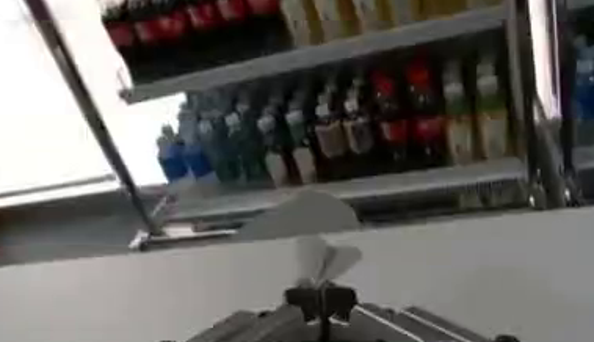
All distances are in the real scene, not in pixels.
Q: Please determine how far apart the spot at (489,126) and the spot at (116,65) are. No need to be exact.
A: around 57 inches
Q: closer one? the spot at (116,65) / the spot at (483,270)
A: the spot at (483,270)
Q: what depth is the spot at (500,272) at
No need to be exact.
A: around 12 inches
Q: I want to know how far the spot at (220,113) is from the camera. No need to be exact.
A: around 52 inches
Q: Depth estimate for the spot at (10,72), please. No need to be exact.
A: around 86 inches
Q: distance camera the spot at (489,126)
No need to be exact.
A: around 43 inches
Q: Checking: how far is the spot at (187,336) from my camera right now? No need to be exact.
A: around 14 inches
